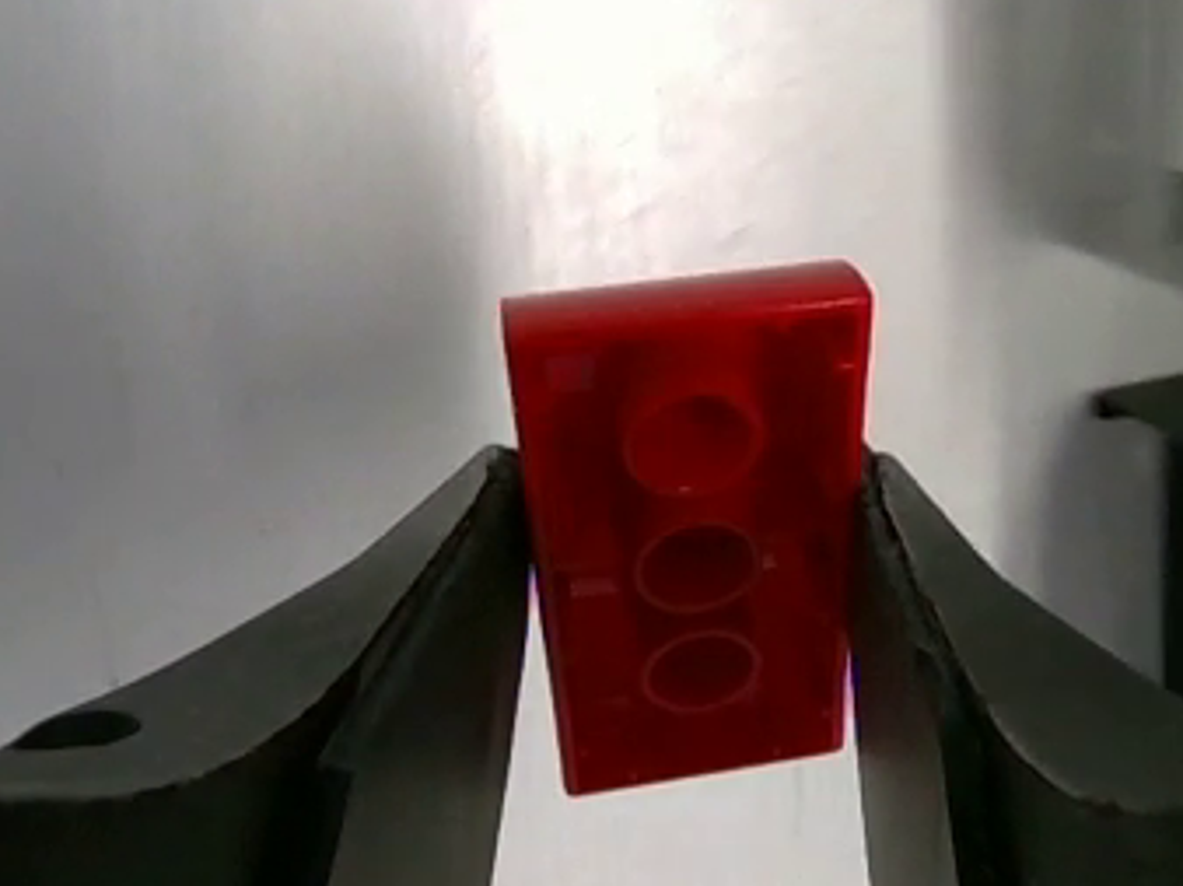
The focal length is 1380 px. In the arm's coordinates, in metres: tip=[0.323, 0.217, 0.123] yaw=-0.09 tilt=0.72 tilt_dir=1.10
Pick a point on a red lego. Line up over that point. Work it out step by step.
Red lego: at (691, 414)
Spot straight below the gripper: (692, 484)
Offset right in the picture: about -0.005 m
Offset up in the picture: about 0.015 m
Picture right, in the arm's axes = (cos(yaw), sin(yaw)) = (cos(-0.09), sin(-0.09)) = (0.996, -0.090)
Picture up, in the arm's axes = (-sin(yaw), cos(yaw)) = (0.090, 0.996)
Move = offset right * picture right + offset up * picture up = -0.005 * (0.996, -0.090) + 0.015 * (0.090, 0.996) = (-0.004, 0.015) m
Goal = tip + move = (0.323, 0.217) + (-0.004, 0.015) = (0.319, 0.232) m
Distance to move = sqrt((-0.004)^2 + 0.015^2) = 0.016 m
Lined up to begin with (within 0.02 m)? 0.016 < 0.02, so yes
